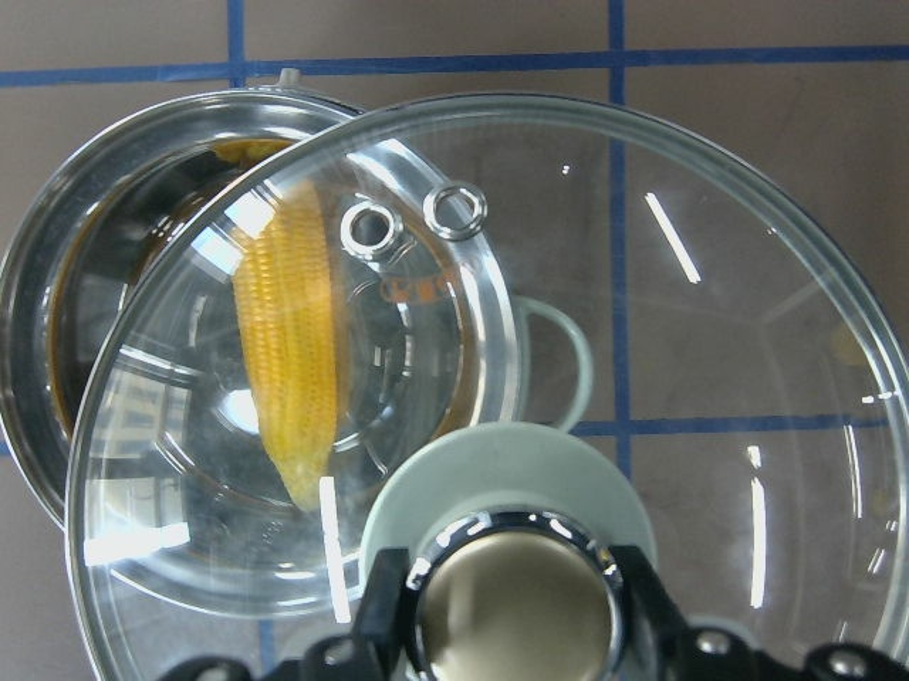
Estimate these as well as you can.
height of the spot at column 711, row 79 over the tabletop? Relative to the tabletop, the height of the spot at column 711, row 79 is 0.0 inches.
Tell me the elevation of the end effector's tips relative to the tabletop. The fingertips are 10.8 inches off the tabletop.
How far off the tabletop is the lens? The lens's height over the tabletop is 16.9 inches.
